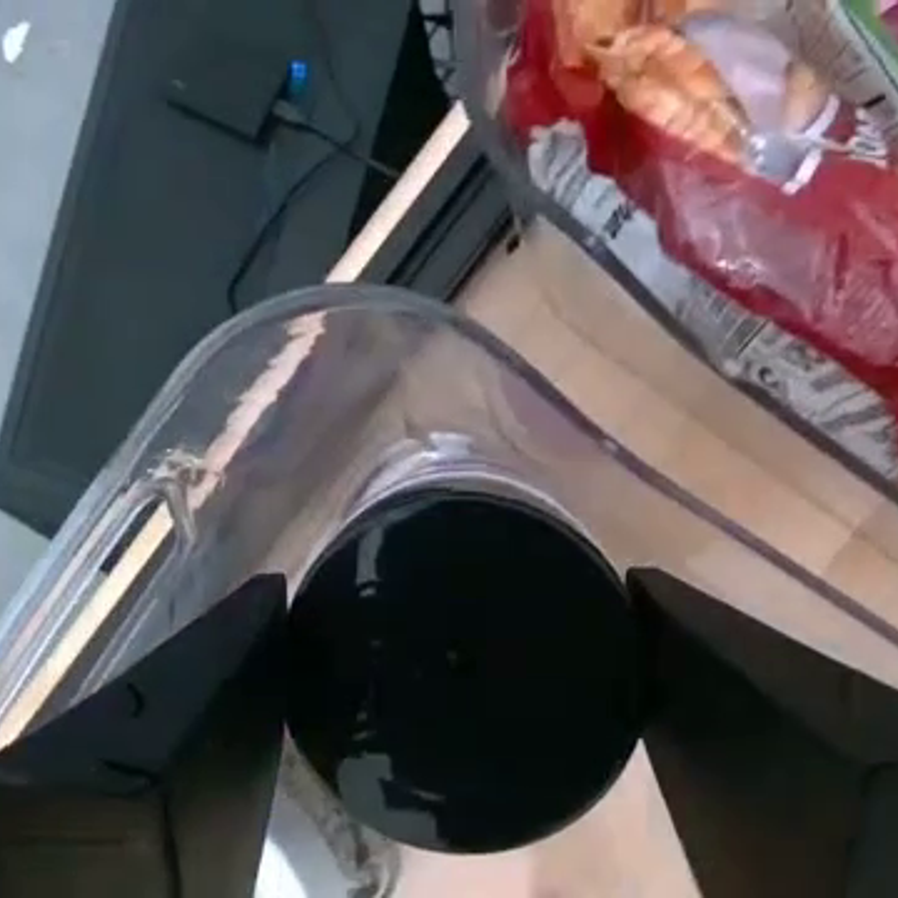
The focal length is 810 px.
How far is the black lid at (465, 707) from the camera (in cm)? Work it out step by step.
Actual size: about 4.2 cm
Opposite edges: (465, 497), (465, 851)
Apparent size = 851 - 497 = 354 px
Depth = focal length * actual size / apparent size = 810 * 4.2 / 354 = 9.6 cm
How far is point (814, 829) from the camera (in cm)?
6.4
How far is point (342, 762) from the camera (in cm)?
9.5
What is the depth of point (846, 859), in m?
0.06
